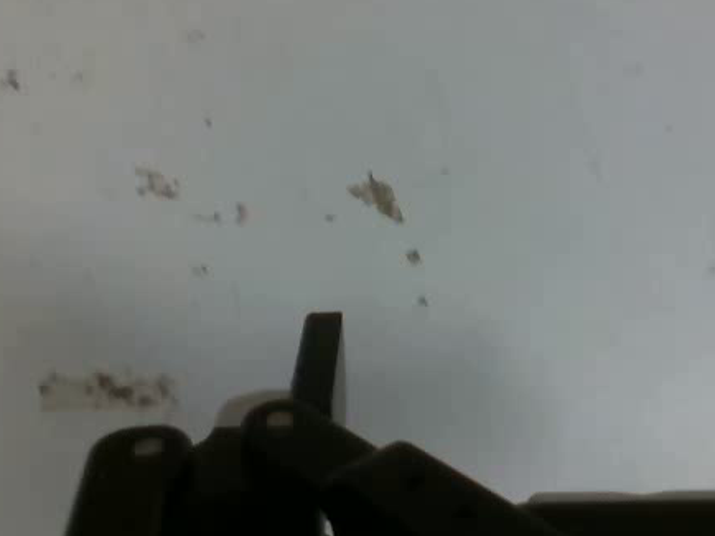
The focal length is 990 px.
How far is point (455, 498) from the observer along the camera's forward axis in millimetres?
110

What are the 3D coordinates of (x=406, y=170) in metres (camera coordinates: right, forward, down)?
(0.016, 0.335, -0.033)

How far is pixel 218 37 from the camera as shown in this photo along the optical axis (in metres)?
0.341

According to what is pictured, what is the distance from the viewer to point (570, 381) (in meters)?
0.326

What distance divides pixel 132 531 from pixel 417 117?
0.790ft

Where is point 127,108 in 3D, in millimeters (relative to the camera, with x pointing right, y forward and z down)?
(-78, 340, -54)

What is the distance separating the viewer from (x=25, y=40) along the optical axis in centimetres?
34.3

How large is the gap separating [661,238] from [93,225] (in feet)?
0.622

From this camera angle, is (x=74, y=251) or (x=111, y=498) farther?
(x=74, y=251)

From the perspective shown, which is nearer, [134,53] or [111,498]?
[111,498]

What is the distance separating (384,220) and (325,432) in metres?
0.205

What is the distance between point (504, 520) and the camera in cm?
10.6

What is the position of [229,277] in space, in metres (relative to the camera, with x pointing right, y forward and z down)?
(-0.042, 0.333, 0.003)

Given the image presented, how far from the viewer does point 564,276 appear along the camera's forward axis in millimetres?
330

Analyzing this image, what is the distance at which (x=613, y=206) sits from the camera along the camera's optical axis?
331 millimetres

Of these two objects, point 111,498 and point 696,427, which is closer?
point 111,498

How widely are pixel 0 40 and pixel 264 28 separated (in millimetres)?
89

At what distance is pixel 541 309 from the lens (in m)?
0.329

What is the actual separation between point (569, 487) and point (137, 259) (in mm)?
160

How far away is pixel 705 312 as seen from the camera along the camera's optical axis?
32.7 cm

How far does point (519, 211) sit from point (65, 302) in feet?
0.503
